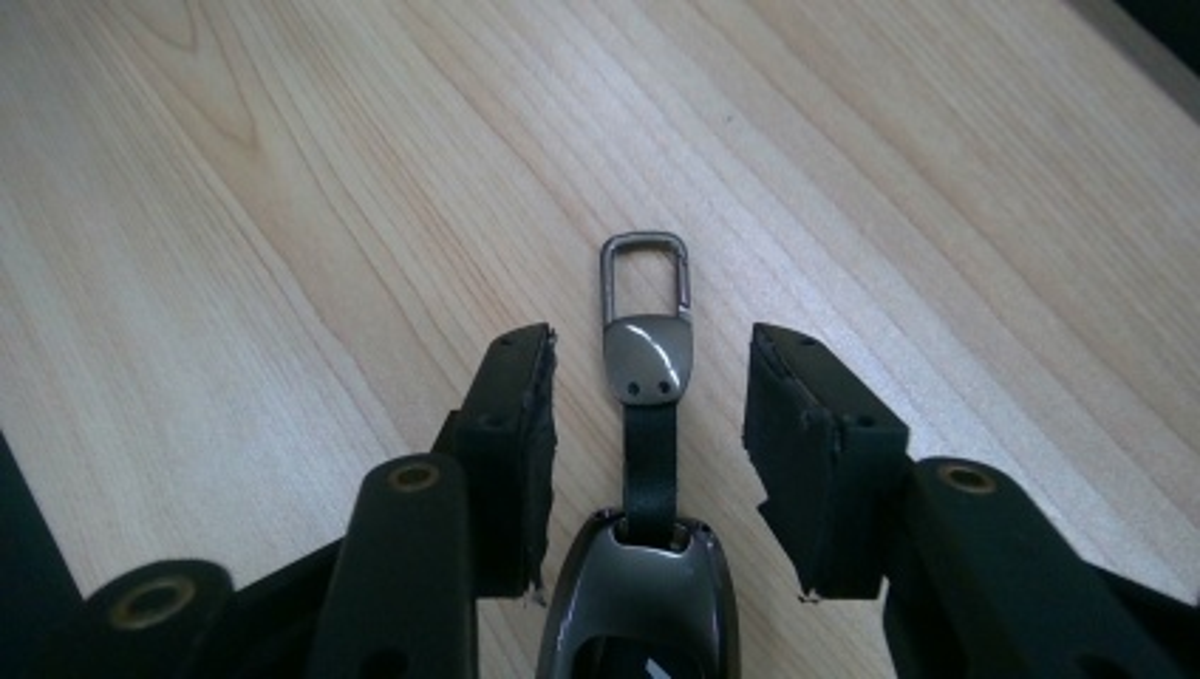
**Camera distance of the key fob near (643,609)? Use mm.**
121 millimetres

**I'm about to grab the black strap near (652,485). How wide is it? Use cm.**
1.0 centimetres

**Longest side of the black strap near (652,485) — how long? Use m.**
0.029 metres

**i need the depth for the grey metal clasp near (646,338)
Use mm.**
140 millimetres

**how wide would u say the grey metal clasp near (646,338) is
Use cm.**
2.0 centimetres

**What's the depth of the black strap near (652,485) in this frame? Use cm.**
13.1 centimetres

